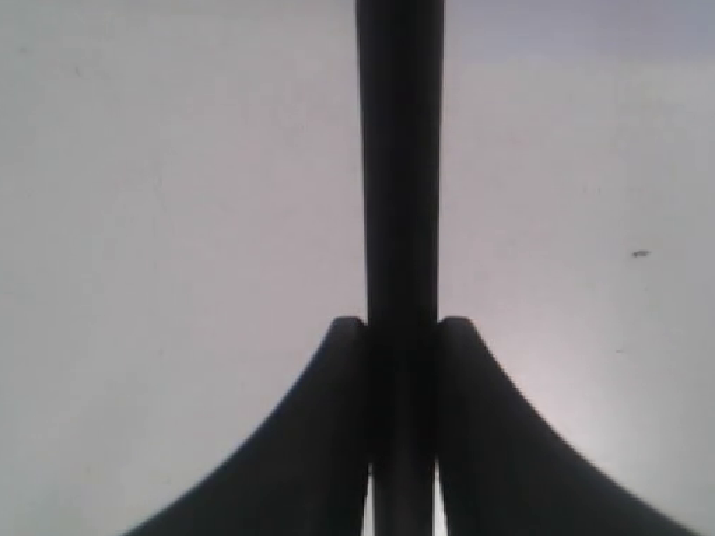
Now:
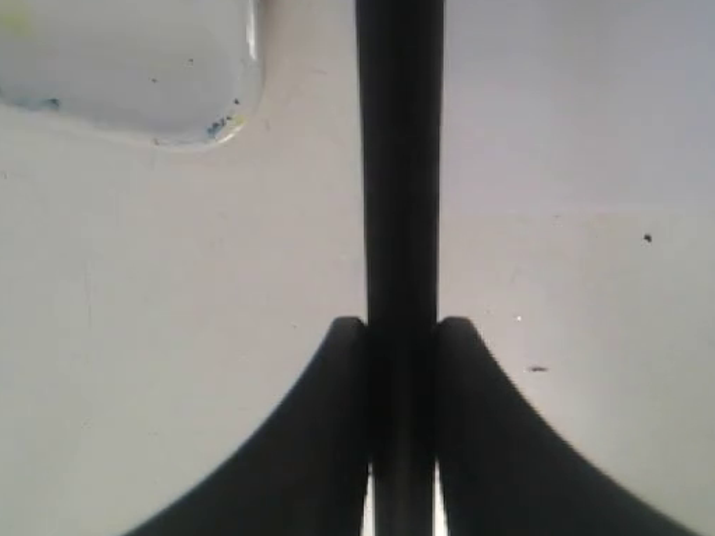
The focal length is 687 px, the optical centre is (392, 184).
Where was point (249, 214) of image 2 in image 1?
[333, 70]
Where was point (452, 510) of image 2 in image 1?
on the gripper
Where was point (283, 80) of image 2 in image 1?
out of view
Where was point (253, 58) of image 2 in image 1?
out of view
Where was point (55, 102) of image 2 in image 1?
out of view
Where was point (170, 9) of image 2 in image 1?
out of view
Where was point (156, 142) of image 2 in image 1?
out of view
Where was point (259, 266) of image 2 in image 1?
[345, 133]
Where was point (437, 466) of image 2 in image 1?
on the gripper
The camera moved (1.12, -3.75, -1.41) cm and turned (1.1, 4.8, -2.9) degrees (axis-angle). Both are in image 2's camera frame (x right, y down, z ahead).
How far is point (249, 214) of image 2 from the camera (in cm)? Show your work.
In image 1: (333, 70)
Lens distortion: small
With the camera's turn undone = (333, 70) rotated by (-1.1, -4.8, 2.9) degrees = (280, 78)
Disparity in y = 78 - 214 = -136 px
Pixels from centre = 78 - 184 = -106 px
Depth = (focal length × move down - pixels from centre × move ahead) / disparity = (687 × (-3.75) - (-106) × (-1.41)) / (-136) = (-2576.25 - 149.46) / (-136) = -2725.71 / (-136) = 20.0 cm
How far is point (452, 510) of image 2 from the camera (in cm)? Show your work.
In image 1: it moves with the camera, so can't triangulate
Depth by eye ≈ 9.5 cm
